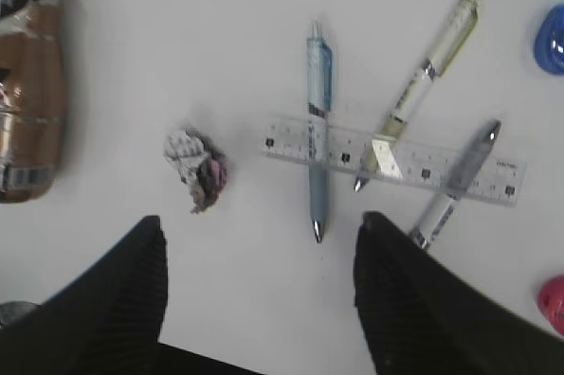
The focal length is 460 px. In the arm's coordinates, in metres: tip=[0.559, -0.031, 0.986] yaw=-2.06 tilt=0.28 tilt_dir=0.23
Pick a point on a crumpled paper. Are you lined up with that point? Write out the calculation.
Crumpled paper: pixel (196, 169)
Spot straight below the gripper: (306, 108)
Offset right in the picture ≈ -0.069 m
Offset up in the picture ≈ -0.038 m
Picture right, in the arm's axes = (cos(yaw), sin(yaw)) = (cos(-2.06), sin(-2.06)) = (-0.470, -0.883)
Picture up, in the arm's axes = (-sin(yaw), cos(yaw)) = (0.883, -0.470)
Move = offset right × picture right + offset up × picture up = -0.069 × (-0.470, -0.883) + (-0.038) × (0.883, -0.470) = (-0.001, 0.079) m
Target = tip + move = (0.559, -0.031) + (-0.001, 0.079) = (0.558, 0.048) m
Length of the move = √((-0.001)² + 0.079²) = 0.079 m
Lined up (within 0.02 m)? 0.079 ≥ 0.02, so no
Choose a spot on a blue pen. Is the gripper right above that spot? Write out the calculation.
Blue pen: pixel (318, 130)
Spot straight below the gripper: (306, 108)
Offset right in the picture ≈ 0.007 m
Offset up in the picture ≈ -0.013 m
Picture right, in the arm's axes = (cos(yaw), sin(yaw)) = (cos(-2.06), sin(-2.06)) = (-0.470, -0.883)
Picture up, in the arm's axes = (-sin(yaw), cos(yaw)) = (0.883, -0.470)
Move = offset right × picture right + offset up × picture up = 0.007 × (-0.470, -0.883) + (-0.013) × (0.883, -0.470) = (-0.015, 0.000) m
Target = tip + move = (0.559, -0.031) + (-0.015, 0.000) = (0.544, -0.031) m
Length of the move = √((-0.015)² + 0.000²) = 0.015 m
Lined up (within 0.02 m)? 0.015 < 0.02, so yes
